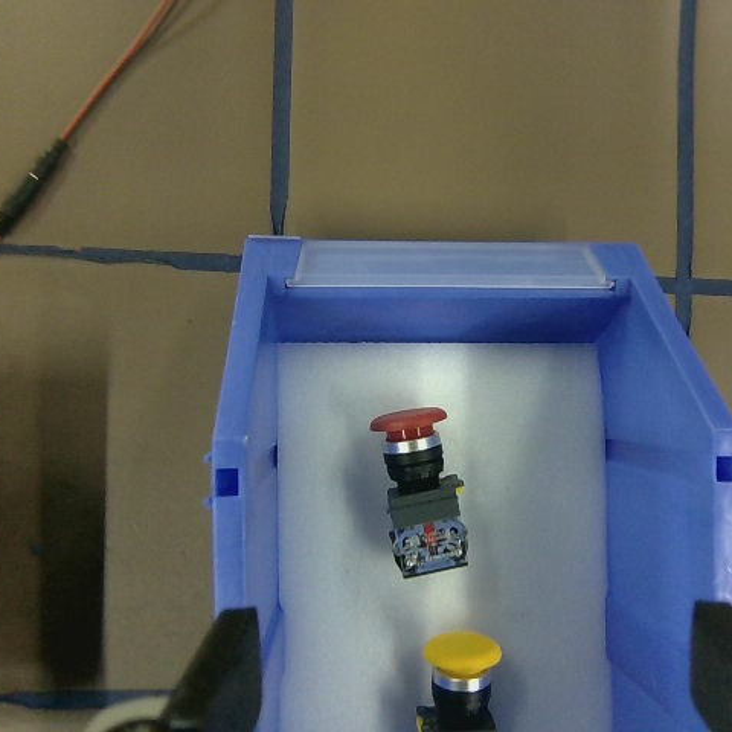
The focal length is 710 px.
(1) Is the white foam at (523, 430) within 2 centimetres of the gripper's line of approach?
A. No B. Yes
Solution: A.
